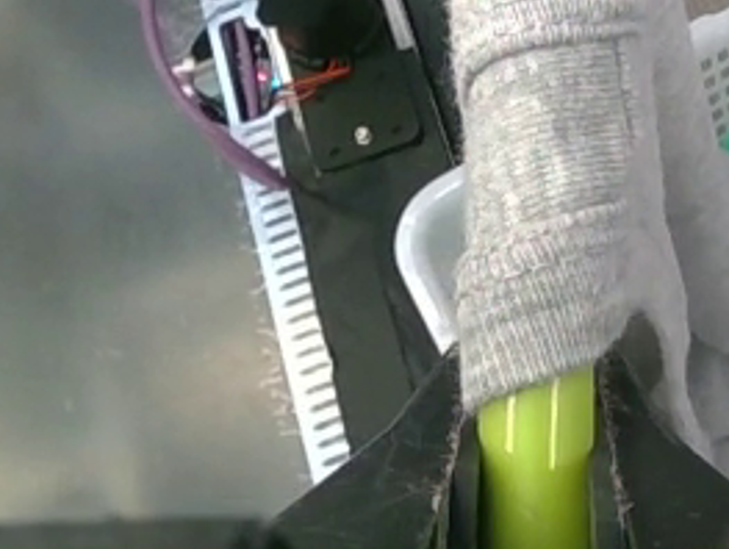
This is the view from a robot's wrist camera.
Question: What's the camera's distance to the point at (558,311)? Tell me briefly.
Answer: 10.1 centimetres from the camera.

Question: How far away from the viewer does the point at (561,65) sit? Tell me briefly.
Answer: 10.3 centimetres.

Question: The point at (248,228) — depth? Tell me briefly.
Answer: About 69.1 centimetres.

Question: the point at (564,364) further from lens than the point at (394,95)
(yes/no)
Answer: No

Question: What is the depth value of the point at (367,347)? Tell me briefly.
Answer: Estimated at 63.9 centimetres.

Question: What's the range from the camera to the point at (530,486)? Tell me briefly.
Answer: About 9.9 centimetres from the camera.

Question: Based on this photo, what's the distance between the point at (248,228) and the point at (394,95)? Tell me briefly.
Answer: Roughly 12.2 centimetres.

